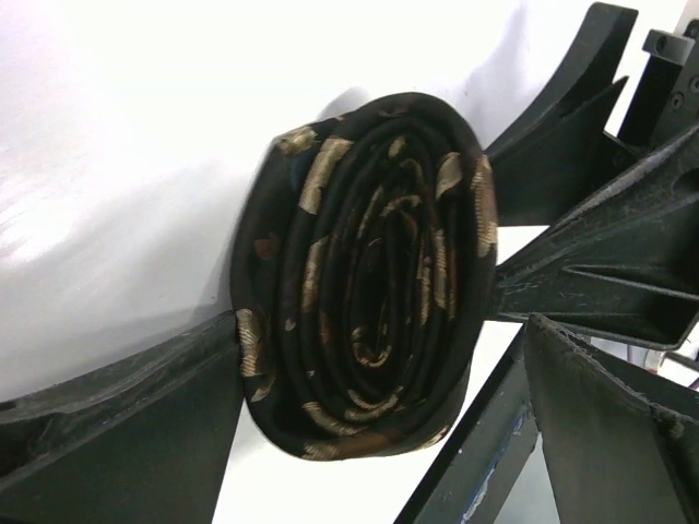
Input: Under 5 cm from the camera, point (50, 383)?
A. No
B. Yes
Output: A.
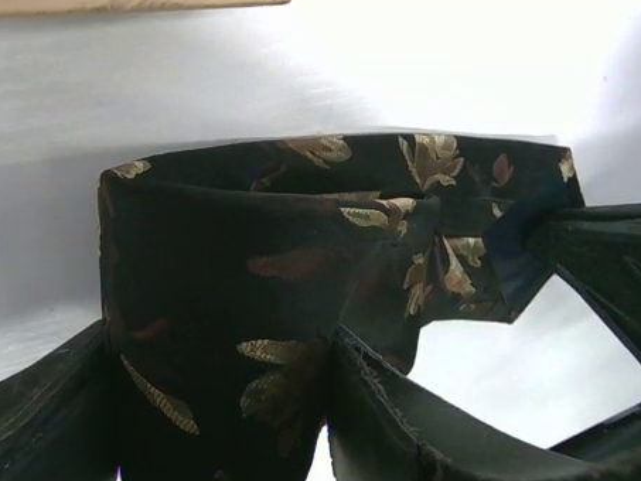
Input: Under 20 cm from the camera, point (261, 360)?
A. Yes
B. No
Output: A.
